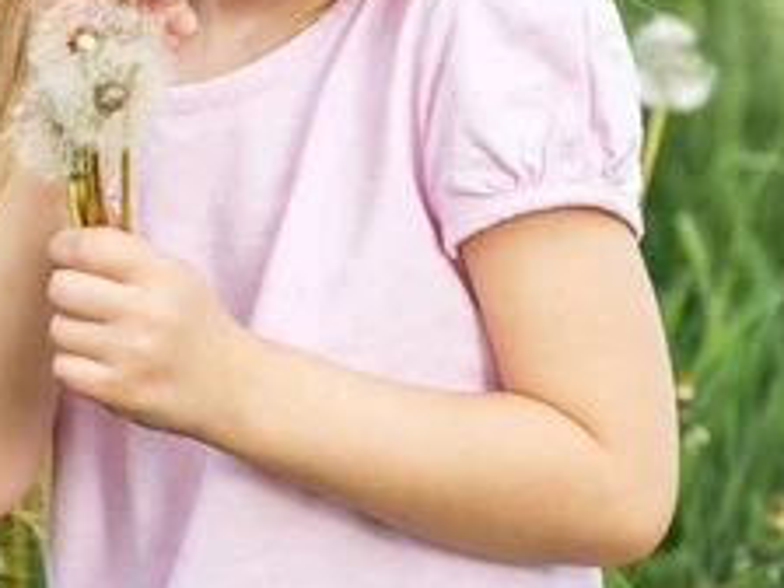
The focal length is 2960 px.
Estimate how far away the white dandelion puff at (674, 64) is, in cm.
270.1
